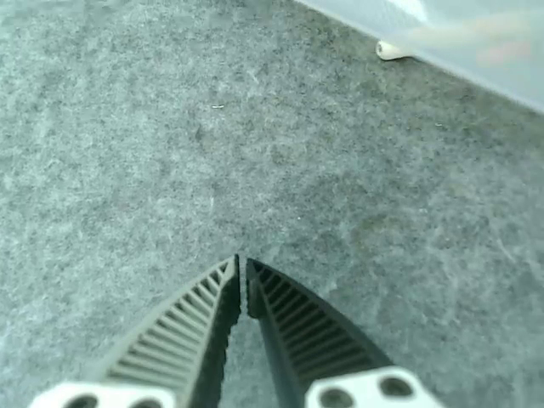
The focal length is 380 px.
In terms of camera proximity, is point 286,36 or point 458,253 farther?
point 286,36

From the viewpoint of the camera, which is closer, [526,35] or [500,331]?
[500,331]

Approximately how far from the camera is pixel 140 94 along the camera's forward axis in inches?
6.97

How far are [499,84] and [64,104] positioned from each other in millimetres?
207

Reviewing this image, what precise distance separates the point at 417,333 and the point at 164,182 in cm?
12.0

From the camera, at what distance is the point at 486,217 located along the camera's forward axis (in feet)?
0.552

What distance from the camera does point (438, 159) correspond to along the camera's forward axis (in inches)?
6.91

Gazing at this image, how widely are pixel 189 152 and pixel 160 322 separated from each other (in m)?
0.091

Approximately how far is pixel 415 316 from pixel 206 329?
96mm

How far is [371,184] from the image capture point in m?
0.170

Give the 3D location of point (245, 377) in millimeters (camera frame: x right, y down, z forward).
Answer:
(-9, 64, 143)

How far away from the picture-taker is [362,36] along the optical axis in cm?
19.4

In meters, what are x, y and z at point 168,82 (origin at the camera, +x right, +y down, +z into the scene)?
(-0.048, -0.057, 0.180)

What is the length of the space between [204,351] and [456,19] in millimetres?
206

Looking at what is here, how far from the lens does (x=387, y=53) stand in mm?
189

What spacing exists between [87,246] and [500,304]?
0.169m

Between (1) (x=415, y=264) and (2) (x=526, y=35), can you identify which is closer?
(1) (x=415, y=264)

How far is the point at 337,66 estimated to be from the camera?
0.616 feet

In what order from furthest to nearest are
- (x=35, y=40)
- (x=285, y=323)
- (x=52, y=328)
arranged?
1. (x=35, y=40)
2. (x=52, y=328)
3. (x=285, y=323)

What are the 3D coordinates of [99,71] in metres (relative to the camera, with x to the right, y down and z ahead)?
(-0.080, -0.062, 0.179)

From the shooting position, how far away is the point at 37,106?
0.172 meters

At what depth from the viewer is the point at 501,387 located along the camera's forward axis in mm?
147

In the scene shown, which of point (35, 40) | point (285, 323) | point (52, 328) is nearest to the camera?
point (285, 323)
